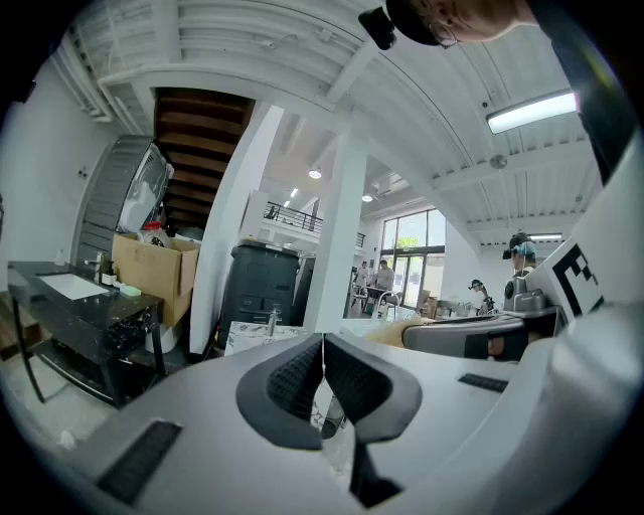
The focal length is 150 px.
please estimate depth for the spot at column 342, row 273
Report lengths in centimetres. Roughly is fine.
About 108 cm
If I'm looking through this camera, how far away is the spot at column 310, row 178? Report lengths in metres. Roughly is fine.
About 5.36 m
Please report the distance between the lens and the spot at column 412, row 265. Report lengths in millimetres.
About 5842 mm
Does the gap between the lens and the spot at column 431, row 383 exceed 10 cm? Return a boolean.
False
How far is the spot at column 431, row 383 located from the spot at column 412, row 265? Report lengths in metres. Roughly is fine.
About 6.91 m
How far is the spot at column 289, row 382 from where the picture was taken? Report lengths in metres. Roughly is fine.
About 0.07 m
